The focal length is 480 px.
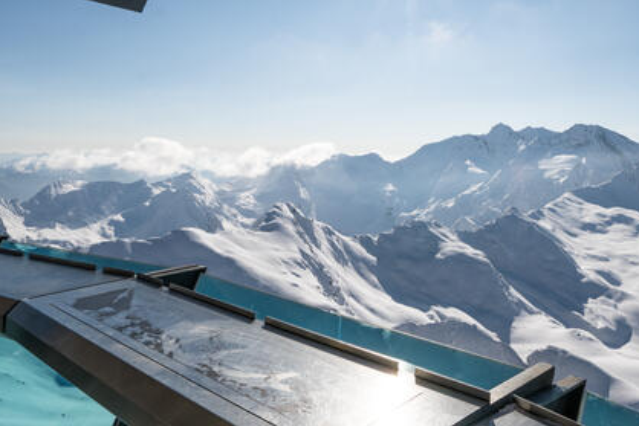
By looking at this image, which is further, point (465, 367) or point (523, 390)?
point (465, 367)

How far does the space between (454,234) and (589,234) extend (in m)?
21.5

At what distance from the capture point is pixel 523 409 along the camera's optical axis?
155 cm

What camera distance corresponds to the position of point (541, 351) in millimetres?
31755

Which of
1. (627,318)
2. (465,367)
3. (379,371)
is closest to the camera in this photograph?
(379,371)

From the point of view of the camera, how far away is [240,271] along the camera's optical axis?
37.1 m

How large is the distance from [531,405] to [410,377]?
43 centimetres

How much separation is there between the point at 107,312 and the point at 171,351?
55 cm

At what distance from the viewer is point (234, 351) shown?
6.66ft

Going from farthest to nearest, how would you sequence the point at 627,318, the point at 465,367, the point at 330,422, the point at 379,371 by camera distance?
the point at 627,318, the point at 465,367, the point at 379,371, the point at 330,422

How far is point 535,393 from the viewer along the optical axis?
1660mm

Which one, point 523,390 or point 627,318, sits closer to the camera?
point 523,390

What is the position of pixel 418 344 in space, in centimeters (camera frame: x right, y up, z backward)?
(74, -84, -327)

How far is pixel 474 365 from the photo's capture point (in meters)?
2.86

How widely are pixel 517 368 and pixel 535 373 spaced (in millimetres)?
727

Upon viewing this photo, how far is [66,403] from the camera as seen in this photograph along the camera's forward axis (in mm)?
6812

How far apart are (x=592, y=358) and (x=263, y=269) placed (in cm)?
2486

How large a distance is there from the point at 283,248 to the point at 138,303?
145 feet

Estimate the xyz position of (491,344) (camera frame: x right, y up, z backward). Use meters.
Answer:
(12.89, -9.01, -33.39)

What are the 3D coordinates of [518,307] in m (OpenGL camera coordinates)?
(18.85, -8.34, -41.59)

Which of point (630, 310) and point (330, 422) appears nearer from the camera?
point (330, 422)

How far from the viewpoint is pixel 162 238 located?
45.3 m

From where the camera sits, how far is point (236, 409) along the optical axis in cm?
159
